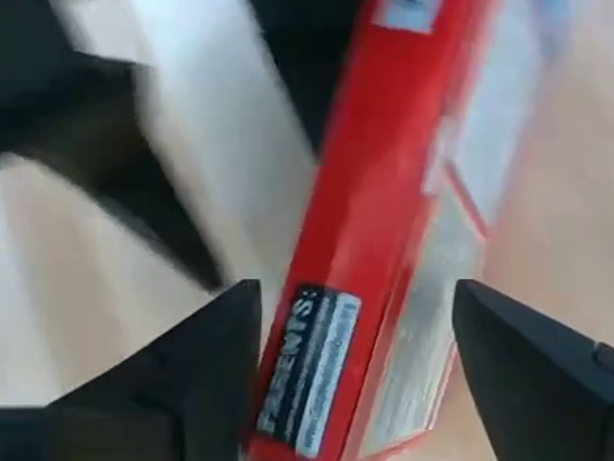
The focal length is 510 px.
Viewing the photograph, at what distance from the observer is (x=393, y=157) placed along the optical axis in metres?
0.088

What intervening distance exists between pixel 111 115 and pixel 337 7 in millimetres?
63

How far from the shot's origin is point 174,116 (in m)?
0.182

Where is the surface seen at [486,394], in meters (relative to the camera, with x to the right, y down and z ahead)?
(0.032, 0.029, 0.091)

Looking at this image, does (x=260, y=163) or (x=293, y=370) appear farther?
(x=260, y=163)

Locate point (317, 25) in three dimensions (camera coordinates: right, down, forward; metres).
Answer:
(0.003, -0.052, 0.128)

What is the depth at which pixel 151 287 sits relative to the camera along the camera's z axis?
0.570 ft

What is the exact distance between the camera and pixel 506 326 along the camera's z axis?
0.083 meters

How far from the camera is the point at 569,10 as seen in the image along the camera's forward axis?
153 millimetres

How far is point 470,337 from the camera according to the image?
96 millimetres

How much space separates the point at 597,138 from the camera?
14.7 cm

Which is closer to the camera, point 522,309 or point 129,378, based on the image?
point 129,378

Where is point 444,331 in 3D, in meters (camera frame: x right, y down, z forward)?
(0.033, 0.024, 0.121)

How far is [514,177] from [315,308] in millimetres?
92

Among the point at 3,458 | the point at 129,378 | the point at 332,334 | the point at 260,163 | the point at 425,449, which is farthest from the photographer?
the point at 260,163

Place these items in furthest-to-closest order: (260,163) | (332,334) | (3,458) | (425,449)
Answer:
(260,163), (425,449), (332,334), (3,458)

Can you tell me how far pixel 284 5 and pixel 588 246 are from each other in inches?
4.21

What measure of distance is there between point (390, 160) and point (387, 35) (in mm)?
23

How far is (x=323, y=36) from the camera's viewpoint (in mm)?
130

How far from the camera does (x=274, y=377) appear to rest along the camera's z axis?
0.289ft

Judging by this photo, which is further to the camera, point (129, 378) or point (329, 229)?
point (329, 229)

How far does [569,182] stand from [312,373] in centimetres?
10.5

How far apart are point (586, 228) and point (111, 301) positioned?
15.2 cm
